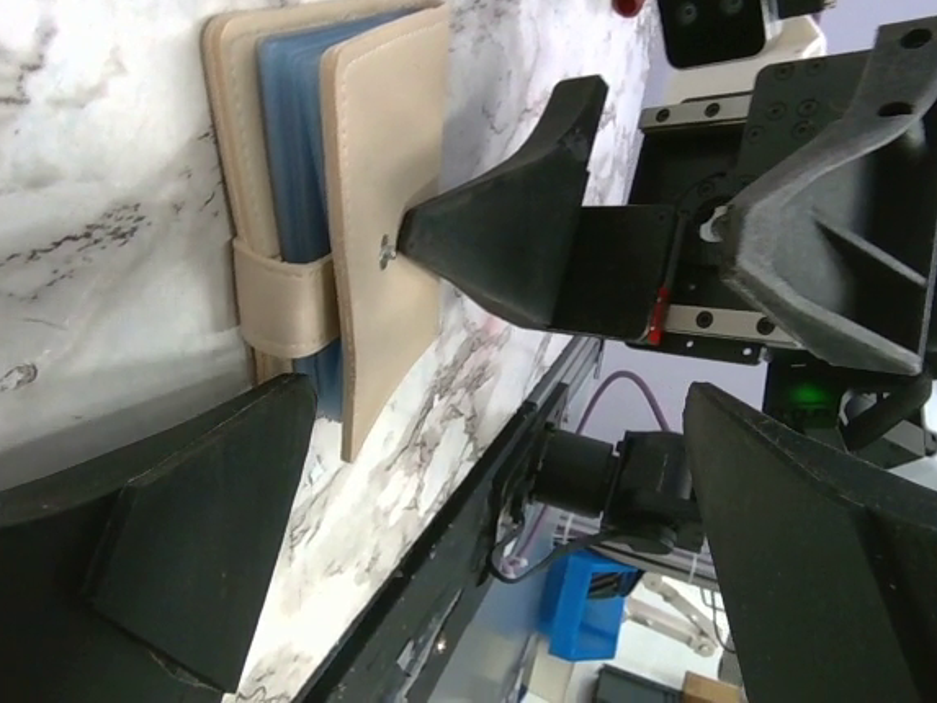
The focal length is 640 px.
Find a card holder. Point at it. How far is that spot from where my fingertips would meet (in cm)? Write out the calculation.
Where the fingertips would meet: at (490, 399), depth ≈ 14.9 cm
Card holder: at (326, 90), depth ≈ 11.7 cm
Ahead = object depth - fingertip depth = 11.7 - 14.9 = -3.2 cm
Right of the fingertips ≈ -2.9 cm
Down from the fingertips ≈ -6.1 cm
Distance = sqrt(ahead^2 + right^2 + down^2) = sqrt((-3.2)^2 + (-2.9)^2 + (-6.1)^2) = 7.5 cm
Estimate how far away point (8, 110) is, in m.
0.085
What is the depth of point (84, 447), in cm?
11.0
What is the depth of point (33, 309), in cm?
9.5
